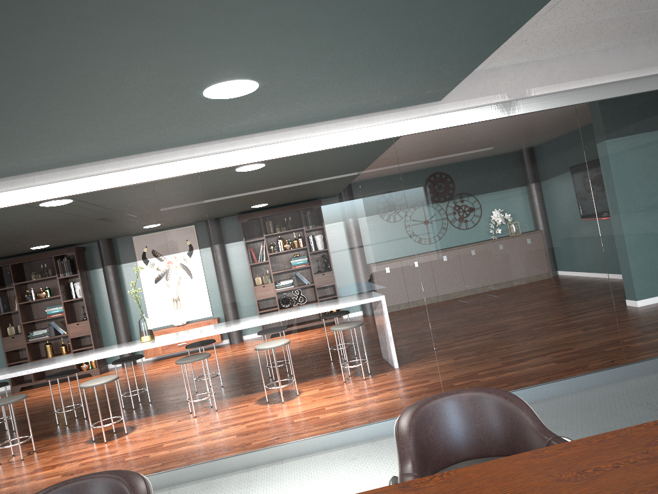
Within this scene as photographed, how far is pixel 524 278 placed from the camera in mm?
3783

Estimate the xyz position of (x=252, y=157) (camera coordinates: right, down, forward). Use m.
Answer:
(-0.48, -0.56, 3.60)

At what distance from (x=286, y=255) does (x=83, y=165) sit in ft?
4.39

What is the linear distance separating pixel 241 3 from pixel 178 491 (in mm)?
2861

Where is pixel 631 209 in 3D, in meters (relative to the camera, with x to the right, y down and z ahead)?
(2.06, -0.26, 3.87)

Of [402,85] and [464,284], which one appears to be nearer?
[402,85]

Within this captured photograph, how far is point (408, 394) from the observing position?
3694 millimetres

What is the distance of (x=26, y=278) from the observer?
353 inches

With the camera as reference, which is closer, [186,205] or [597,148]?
[186,205]

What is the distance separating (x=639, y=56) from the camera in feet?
12.4

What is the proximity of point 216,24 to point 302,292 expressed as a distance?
6.86 ft

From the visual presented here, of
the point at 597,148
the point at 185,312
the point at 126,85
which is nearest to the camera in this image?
the point at 126,85

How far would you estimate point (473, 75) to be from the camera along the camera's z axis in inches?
145

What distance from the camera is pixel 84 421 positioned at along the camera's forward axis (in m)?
5.75

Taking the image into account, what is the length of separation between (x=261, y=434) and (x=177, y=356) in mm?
5750

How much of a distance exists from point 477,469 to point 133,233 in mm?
8454

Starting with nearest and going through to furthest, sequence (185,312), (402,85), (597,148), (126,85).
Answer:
(126,85), (402,85), (185,312), (597,148)

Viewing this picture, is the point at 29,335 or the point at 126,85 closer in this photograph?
the point at 126,85

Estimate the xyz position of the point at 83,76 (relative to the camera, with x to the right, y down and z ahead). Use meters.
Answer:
(-0.87, -0.60, 2.03)

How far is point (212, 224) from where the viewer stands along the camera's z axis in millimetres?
3585

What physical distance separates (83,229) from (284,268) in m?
4.37

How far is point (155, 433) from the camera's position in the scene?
4.78m

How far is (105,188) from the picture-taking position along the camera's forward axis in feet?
11.5
